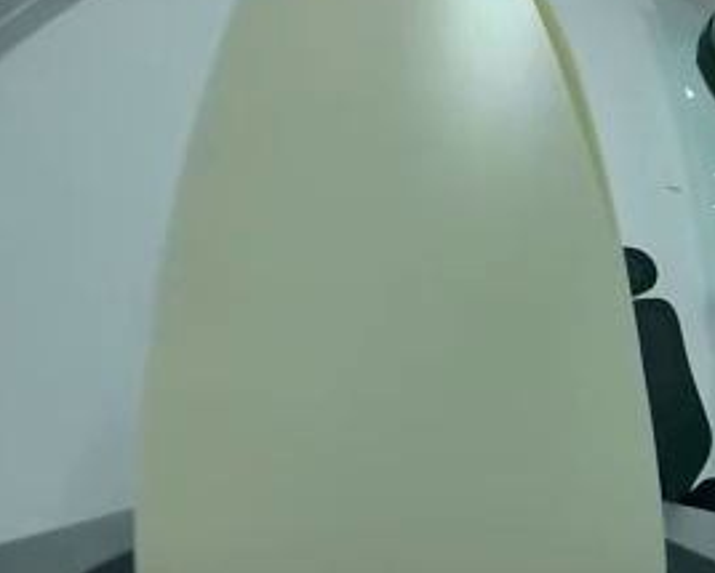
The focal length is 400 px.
**Question:** What distance is the point at (108, 182) from the camera at? Use a full sentence.
**Answer:** From where the picture was taken, the point at (108, 182) is about 859 mm away.

**Question:** Compared to the point at (116, 393), how much farther from the lens is the point at (665, 203)? Use a full sentence.
**Answer:** The point at (665, 203) is more remote from the camera than the point at (116, 393) by 437 mm.

**Question:** Which is the closer of the two, the point at (145, 153) or the point at (713, 251)? Use a full sentence.
**Answer:** Of the point at (145, 153) and the point at (713, 251), the lower depth value goes to the point at (145, 153).

**Question:** Out of the point at (665, 286) and the point at (108, 6), which is closer in? Use a full sentence.
**Answer:** Of the point at (665, 286) and the point at (108, 6), the shallower in depth is the point at (108, 6).

**Question:** how far apart the point at (665, 203) and the point at (116, 393)
Use a full sentence.
**Answer:** The real-world distance between the point at (665, 203) and the point at (116, 393) is approximately 1803 mm.

